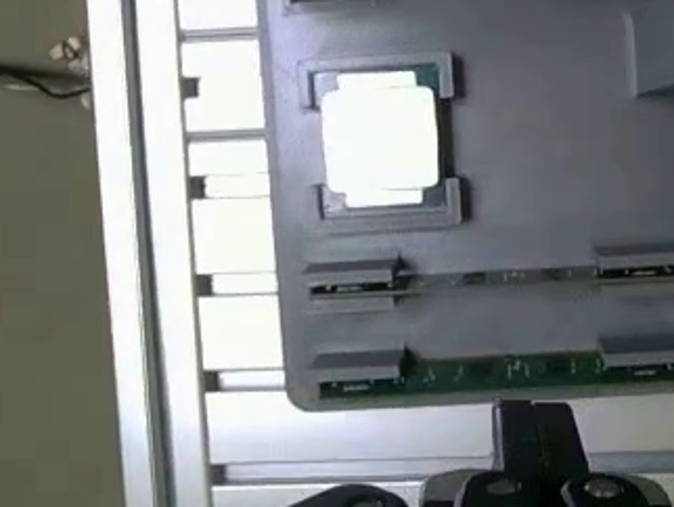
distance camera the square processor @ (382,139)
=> approximately 30.4 cm
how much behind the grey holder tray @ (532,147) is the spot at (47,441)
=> approximately 97.6 cm
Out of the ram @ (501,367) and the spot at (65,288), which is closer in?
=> the ram @ (501,367)
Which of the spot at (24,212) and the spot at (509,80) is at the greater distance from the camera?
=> the spot at (24,212)
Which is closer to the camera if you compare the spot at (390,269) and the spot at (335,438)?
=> the spot at (390,269)
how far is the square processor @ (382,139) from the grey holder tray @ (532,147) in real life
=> approximately 5.8 cm
